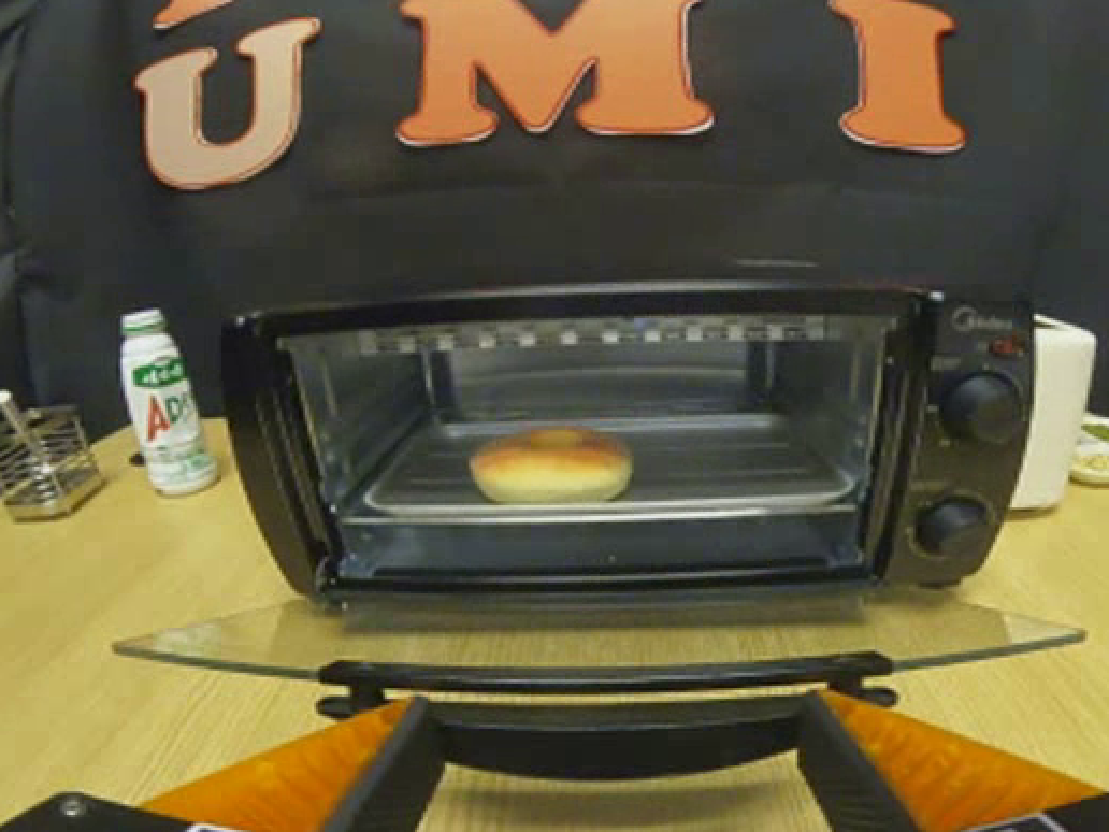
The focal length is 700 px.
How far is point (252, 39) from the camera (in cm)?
65.5
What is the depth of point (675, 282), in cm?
29.5
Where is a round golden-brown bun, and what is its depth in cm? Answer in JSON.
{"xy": [549, 467], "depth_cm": 33.8}
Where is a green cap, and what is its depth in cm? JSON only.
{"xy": [142, 323], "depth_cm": 48.4}
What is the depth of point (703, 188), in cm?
75.1
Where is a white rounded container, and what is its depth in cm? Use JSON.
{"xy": [1056, 405], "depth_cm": 40.8}
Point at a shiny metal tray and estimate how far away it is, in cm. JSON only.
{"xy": [774, 476], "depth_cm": 36.2}
